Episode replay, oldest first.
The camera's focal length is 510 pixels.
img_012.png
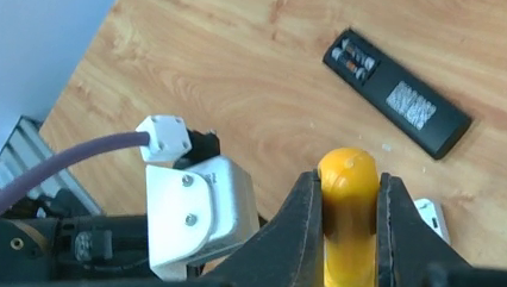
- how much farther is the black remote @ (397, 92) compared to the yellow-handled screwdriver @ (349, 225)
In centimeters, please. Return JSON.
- {"value_cm": 24.7}
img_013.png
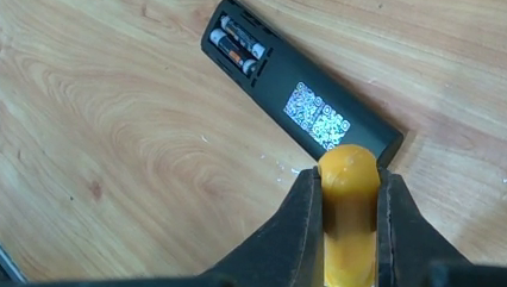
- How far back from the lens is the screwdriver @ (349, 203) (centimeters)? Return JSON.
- {"value_cm": 12.3}
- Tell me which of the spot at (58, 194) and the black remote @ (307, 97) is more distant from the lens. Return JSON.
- {"value": "spot at (58, 194)"}
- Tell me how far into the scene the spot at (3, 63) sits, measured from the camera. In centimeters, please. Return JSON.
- {"value_cm": 54.5}
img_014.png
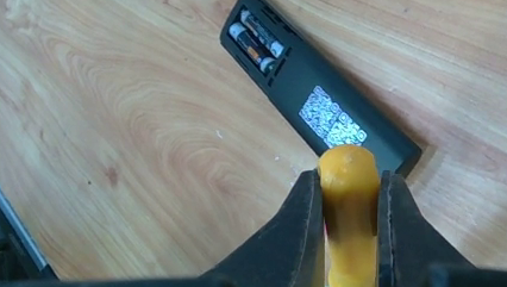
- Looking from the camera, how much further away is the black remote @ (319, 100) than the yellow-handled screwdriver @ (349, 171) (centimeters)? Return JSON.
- {"value_cm": 13.0}
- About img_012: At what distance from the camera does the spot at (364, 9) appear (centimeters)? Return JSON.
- {"value_cm": 44.2}
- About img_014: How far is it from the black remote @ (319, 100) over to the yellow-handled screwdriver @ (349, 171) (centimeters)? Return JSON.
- {"value_cm": 13.3}
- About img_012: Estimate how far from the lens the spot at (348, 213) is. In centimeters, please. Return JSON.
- {"value_cm": 12.6}
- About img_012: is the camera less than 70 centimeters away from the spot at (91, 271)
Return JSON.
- {"value": true}
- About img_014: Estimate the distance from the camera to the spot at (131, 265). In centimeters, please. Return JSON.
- {"value_cm": 39.3}
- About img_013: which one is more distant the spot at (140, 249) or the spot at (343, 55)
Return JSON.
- {"value": "spot at (140, 249)"}
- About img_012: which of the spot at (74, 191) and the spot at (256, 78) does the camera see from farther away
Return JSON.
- {"value": "spot at (74, 191)"}
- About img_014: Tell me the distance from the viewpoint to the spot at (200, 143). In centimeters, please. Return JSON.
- {"value_cm": 34.3}
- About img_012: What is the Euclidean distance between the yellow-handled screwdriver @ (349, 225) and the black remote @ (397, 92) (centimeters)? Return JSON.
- {"value_cm": 26.8}
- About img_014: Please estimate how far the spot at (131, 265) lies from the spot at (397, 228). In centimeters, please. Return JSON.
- {"value_cm": 32.4}
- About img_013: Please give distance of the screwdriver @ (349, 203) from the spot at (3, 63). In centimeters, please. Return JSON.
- {"value_cm": 50.6}
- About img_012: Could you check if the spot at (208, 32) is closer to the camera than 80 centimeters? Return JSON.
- {"value": true}
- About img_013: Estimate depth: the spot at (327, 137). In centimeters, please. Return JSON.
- {"value_cm": 25.3}
